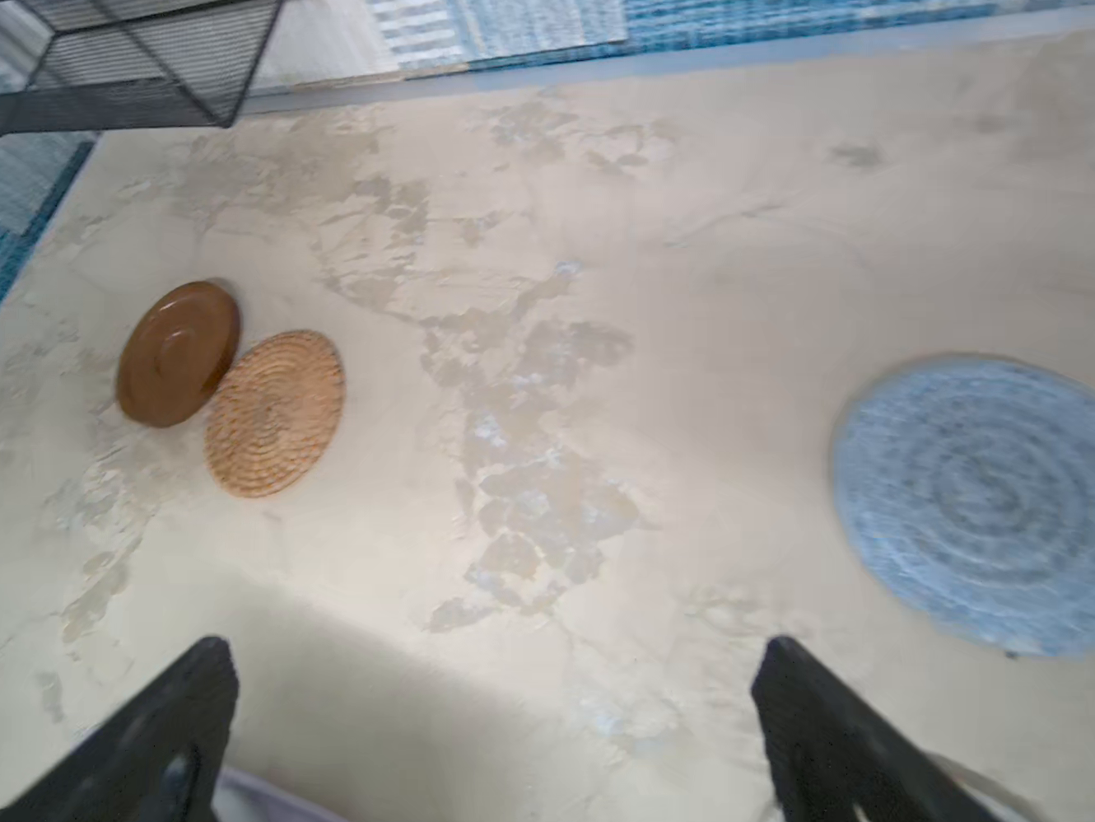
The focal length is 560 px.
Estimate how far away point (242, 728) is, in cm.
29.2
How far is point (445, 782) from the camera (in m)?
0.248
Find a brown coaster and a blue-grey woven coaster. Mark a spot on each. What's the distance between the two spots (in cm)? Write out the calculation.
Brown coaster: pixel (282, 389), depth ≈ 37.0 cm
Blue-grey woven coaster: pixel (1012, 502), depth ≈ 21.2 cm
Gap across the image ≈ 34.0 cm
Depth gap = 37.0 - 21.2 = 15.8 cm
Straight-line distance = sqrt(gap across the image^2 + depth gap^2) = sqrt(34.0^2 + 15.8^2) = 37.5 cm
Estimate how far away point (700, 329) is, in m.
0.286
